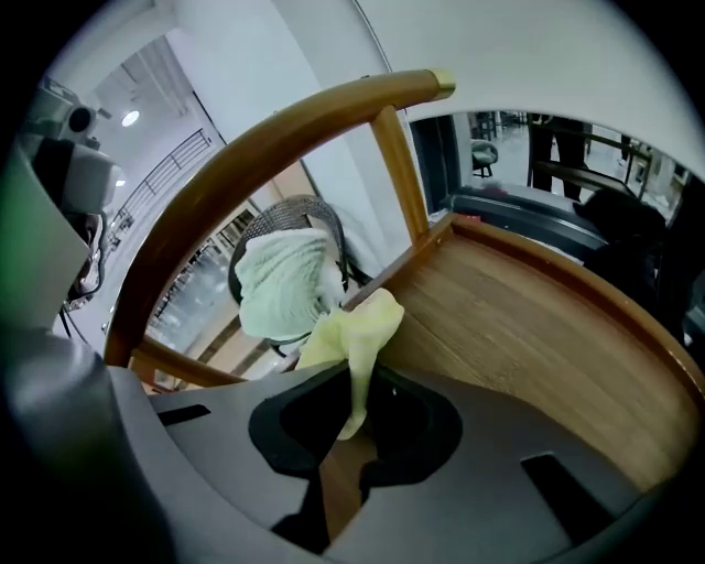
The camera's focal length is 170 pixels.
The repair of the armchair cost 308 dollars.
Which of the upright post at pixel column 399, row 165 and pixel column 472, row 161 is at the greater distance from the camera? Answer in a sentence.
=> It's pixel column 472, row 161.
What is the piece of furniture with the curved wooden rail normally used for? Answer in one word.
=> Sitting
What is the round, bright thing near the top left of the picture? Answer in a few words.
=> A ceiling light
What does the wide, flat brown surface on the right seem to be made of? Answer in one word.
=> Wood
Which lies at a shorter distance from the camera: the yellow cloth at pixel column 355, row 332 or pixel column 212, row 223? Tell me briefly.
=> Pixel column 212, row 223, it seems.
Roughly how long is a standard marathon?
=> About 42 kilometres
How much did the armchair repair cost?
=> 308 dollars
